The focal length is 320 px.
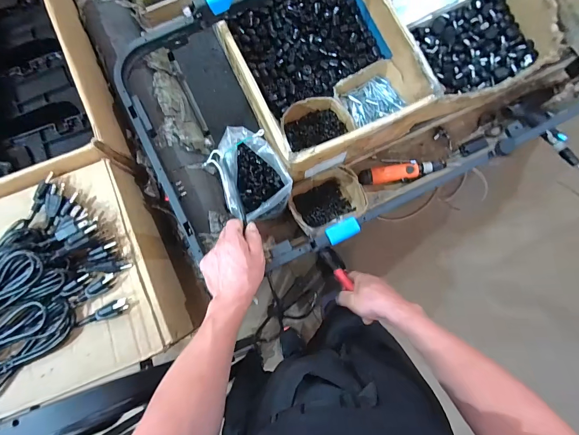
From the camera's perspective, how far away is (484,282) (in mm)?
1506

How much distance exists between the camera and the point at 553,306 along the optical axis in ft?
4.376

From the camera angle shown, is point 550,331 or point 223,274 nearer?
point 223,274

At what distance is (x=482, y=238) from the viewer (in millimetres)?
1463

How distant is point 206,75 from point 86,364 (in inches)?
27.27

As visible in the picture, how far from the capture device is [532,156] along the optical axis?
4.140 feet

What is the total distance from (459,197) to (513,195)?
20.3 cm

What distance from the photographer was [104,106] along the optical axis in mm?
592

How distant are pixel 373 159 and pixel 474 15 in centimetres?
41.6

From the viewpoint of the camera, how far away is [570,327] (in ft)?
4.370

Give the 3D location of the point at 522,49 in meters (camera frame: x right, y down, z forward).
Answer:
(0.558, -0.401, 0.772)

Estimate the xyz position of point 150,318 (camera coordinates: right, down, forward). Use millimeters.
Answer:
(-223, 162, 516)

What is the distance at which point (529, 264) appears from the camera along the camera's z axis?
1.366m

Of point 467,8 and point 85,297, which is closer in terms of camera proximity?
point 85,297

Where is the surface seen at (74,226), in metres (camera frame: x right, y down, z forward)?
(-0.336, 0.014, 0.504)

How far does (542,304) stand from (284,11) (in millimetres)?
1500

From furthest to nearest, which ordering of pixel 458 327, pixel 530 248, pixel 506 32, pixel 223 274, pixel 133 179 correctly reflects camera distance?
1. pixel 458 327
2. pixel 530 248
3. pixel 506 32
4. pixel 133 179
5. pixel 223 274

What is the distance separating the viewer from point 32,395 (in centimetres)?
50.1

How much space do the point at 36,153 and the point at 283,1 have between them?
0.681 metres

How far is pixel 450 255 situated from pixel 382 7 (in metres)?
1.199

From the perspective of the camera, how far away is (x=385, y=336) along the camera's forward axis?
2.333ft

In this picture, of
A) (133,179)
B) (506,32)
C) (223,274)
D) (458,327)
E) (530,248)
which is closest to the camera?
(223,274)

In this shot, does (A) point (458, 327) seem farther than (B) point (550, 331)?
Yes
